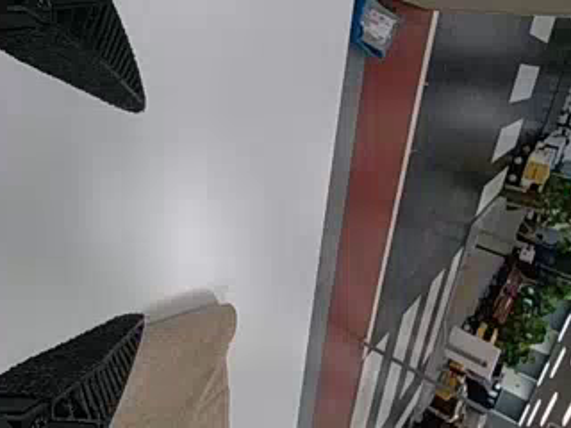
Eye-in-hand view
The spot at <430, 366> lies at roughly 23.0 feet from the camera.
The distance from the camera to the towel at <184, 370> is 1.4 feet.
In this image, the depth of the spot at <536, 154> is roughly 24.4 feet.
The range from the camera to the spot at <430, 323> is 19.5 feet.
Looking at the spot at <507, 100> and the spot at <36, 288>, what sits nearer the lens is the spot at <36, 288>.
